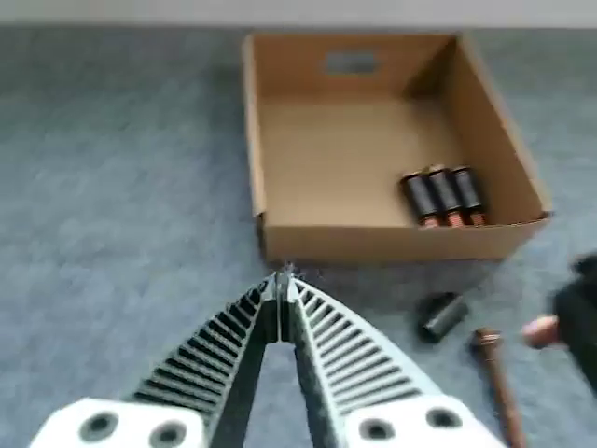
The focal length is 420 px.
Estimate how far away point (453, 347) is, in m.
0.26
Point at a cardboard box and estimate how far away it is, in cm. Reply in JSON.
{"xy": [353, 111], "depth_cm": 37.7}
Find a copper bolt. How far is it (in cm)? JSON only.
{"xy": [486, 338], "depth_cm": 26.4}
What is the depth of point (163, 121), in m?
0.34
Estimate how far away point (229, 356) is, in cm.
9.3
